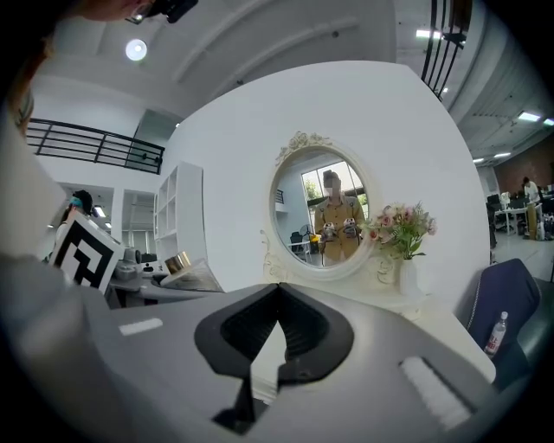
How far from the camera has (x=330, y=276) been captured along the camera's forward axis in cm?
50.2

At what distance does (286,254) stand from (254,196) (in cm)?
36.6

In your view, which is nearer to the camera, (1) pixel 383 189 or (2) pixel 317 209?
(1) pixel 383 189

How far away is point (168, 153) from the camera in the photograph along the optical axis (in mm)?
2222

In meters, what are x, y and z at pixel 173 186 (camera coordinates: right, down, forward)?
(-1.060, -0.324, 1.095)

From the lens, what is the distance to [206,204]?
105.8cm

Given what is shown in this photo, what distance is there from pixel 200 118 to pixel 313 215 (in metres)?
2.109

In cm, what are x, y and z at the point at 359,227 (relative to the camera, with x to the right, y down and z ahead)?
(32.6, 3.8, 47.5)

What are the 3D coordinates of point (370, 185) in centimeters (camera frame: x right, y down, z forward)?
(36.0, -12.8, 43.9)

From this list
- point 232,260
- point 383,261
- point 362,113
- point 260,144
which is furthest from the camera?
point 232,260

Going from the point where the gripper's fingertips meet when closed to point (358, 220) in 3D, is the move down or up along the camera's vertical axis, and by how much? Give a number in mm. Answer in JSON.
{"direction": "up", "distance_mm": 46}

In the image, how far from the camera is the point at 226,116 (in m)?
1.033

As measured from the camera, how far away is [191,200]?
1.029m

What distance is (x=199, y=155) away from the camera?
123.7 cm

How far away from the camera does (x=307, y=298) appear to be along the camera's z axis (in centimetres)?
7.9

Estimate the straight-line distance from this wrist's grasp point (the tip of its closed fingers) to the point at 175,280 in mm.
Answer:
110

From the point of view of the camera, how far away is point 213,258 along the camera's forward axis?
960 mm

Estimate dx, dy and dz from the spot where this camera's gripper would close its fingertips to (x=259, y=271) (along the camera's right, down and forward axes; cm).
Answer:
(-10.0, 24.4, 59.2)

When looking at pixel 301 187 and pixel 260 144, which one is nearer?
pixel 301 187

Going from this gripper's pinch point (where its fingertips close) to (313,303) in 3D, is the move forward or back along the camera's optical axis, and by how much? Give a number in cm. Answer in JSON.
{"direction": "back", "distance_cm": 3.4}

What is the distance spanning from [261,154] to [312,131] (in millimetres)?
319

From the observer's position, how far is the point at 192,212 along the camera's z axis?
40.06 inches

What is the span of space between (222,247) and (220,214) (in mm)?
249

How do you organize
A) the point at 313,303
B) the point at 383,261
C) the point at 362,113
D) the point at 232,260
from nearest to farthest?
the point at 313,303 < the point at 383,261 < the point at 362,113 < the point at 232,260

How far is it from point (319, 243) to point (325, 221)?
0.329 feet

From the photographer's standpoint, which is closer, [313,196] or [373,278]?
[373,278]

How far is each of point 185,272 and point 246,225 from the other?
64.6 centimetres
